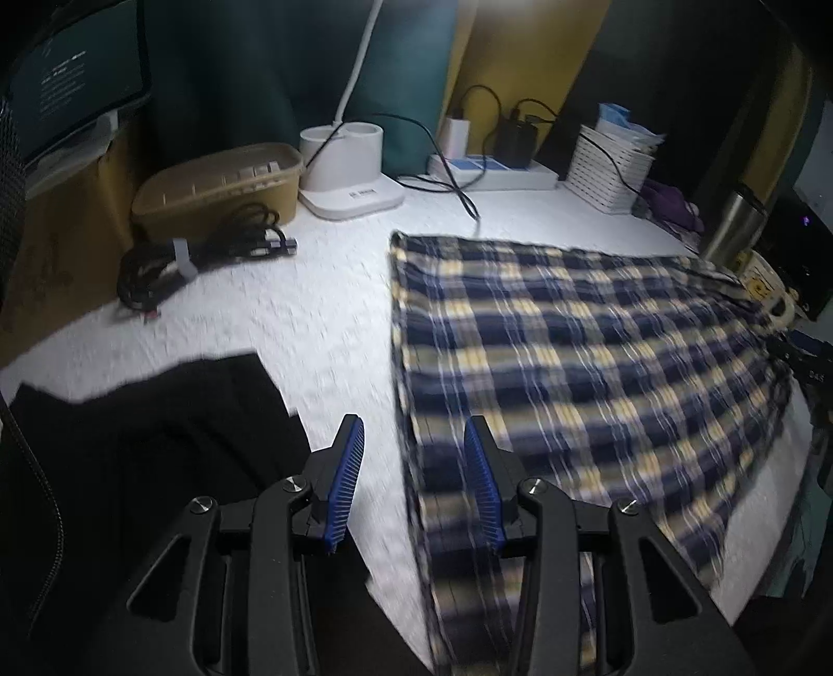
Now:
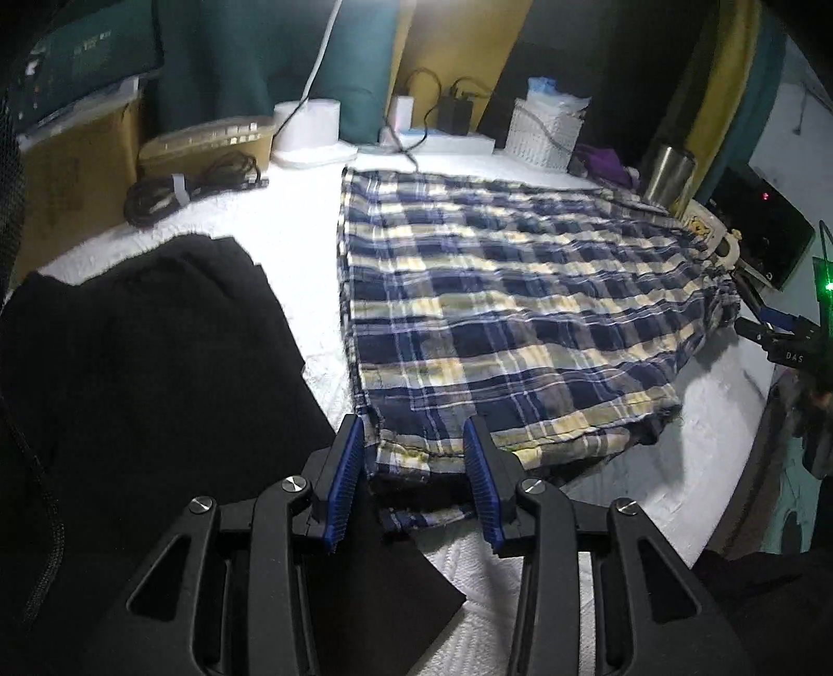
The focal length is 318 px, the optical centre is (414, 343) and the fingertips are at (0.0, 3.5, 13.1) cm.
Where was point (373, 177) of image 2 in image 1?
[431, 252]
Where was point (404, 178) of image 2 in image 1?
[470, 251]
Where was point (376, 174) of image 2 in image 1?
[434, 244]
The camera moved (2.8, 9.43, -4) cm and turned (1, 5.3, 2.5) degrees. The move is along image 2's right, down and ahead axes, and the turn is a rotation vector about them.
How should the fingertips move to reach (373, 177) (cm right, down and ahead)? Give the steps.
Same point in image 1: (431, 252)
Lens distortion: too large to triangulate
Depth by eye ≈ 27.6 cm
Right of the camera ≈ -4.0 cm
Down from the camera ≈ -16.1 cm
Offset = (right, down, depth) - fingertips = (-4.0, -16.1, 27.6) - (0.0, 3.5, 13.1) = (-4.0, -19.6, 14.5) cm
Between the fingers? no
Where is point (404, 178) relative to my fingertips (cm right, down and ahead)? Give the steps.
Same point in image 1: (470, 251)
Lens distortion: too large to triangulate
Depth by eye ≈ 28.6 cm
Right of the camera ≈ -1.0 cm
Down from the camera ≈ -16.5 cm
Offset = (right, down, depth) - fingertips = (-1.0, -16.5, 28.6) - (0.0, 3.5, 13.1) = (-1.0, -20.0, 15.5) cm
Between the fingers? no
